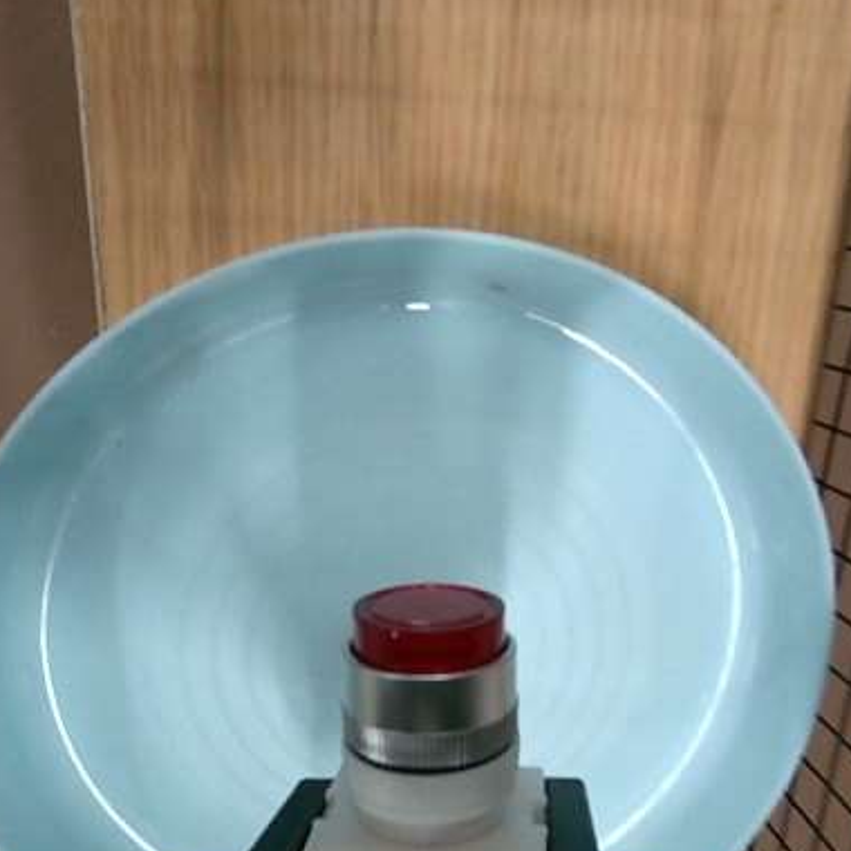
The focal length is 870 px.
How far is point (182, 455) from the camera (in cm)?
17.0
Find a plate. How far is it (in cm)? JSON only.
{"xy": [345, 417], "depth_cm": 17.5}
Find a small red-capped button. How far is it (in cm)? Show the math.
Position in the image: (417, 630)
Edges: (354, 629), (502, 629)
Apparent size = 502 - 354 = 148 px
True size ≈ 2.3 cm
Depth = focal length × true size / apparent size = 870 × 2.3 / 148 = 13.5 cm
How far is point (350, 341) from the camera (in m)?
0.167
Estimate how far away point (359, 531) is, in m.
0.186
